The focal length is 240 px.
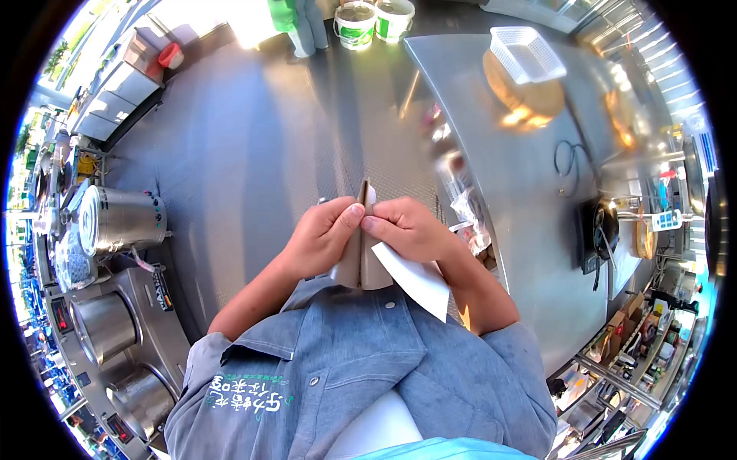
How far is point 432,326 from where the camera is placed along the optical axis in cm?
29.8

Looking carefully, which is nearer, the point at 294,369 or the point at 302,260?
the point at 294,369

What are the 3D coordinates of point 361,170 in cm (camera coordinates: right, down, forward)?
(-2.5, -37.8, 146.4)

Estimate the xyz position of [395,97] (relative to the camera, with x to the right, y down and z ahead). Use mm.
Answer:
(204, -919, 1440)

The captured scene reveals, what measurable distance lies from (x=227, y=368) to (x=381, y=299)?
9.45 inches

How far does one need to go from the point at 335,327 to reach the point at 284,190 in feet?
4.56

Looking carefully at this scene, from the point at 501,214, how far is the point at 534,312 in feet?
1.44

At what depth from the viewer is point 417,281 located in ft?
0.95

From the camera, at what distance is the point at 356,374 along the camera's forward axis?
194 mm

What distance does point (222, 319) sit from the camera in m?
0.32

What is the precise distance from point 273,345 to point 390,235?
19.3 cm

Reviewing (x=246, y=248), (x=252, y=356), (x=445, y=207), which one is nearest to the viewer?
(x=252, y=356)

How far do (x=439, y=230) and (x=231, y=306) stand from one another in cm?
33.6

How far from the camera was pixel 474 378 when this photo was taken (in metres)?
0.21

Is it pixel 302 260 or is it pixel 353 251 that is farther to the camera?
pixel 353 251

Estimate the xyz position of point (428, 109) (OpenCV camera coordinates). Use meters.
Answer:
(0.375, -0.723, 1.245)

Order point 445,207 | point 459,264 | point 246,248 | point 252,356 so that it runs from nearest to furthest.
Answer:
point 252,356, point 459,264, point 445,207, point 246,248

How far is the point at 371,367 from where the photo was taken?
0.20 meters

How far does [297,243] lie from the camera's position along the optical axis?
29.0 centimetres

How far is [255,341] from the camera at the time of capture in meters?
0.23

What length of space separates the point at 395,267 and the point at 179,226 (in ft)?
6.44

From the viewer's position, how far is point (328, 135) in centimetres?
147.4

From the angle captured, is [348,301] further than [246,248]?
No
